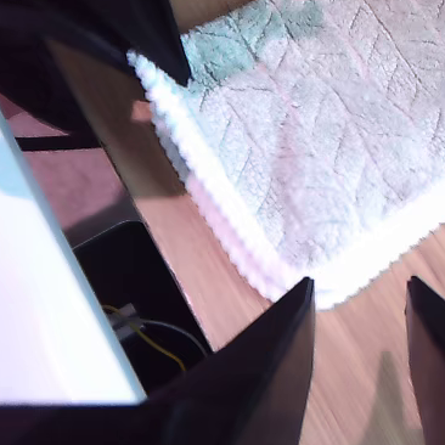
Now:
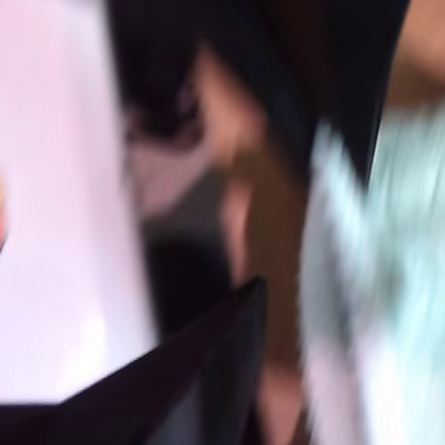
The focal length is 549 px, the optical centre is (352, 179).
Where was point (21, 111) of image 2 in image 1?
out of view
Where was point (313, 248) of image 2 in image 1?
moved
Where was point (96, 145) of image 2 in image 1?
out of view
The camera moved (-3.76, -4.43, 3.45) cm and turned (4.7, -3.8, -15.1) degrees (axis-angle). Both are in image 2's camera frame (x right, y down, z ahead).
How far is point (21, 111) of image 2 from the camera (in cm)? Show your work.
In image 1: out of view, so can't triangulate
Depth ≈ 22.2 cm
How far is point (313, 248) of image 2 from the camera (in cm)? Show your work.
In image 1: it moved, so can't triangulate
Depth ≈ 13.3 cm
